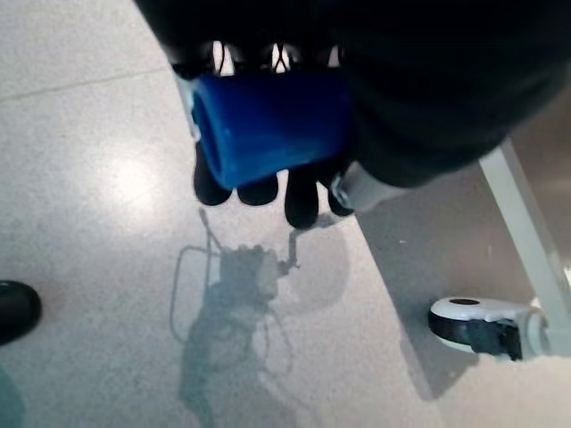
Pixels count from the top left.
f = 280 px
distance camera to the surface at <237, 111>: 10 cm
the surface at <286, 289> distance to camera: 42 cm
closest between the surface at <340, 239> and the surface at <293, 48>: the surface at <293, 48>
estimated depth of the surface at <36, 310>: 30 cm
lens-to-surface at <328, 386> distance: 43 cm
